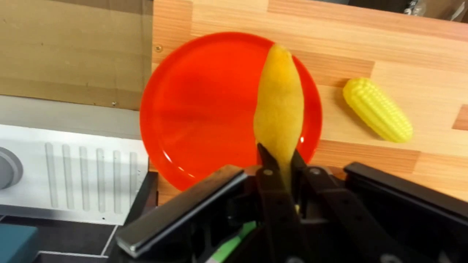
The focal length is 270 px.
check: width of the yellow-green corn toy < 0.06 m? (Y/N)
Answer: Y
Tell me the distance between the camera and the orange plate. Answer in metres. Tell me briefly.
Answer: Around 0.285 m.
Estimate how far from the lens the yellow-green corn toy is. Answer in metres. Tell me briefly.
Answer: 0.263 m, roughly.
